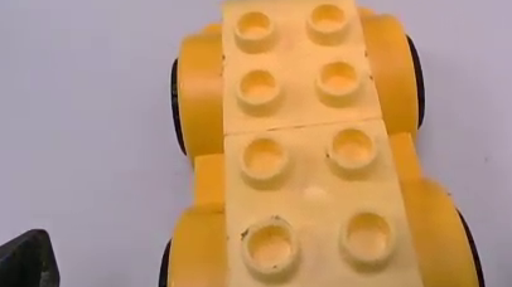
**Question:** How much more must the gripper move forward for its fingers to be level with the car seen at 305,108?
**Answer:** 16 millimeters.

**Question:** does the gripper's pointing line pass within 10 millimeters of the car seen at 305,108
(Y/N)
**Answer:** N.

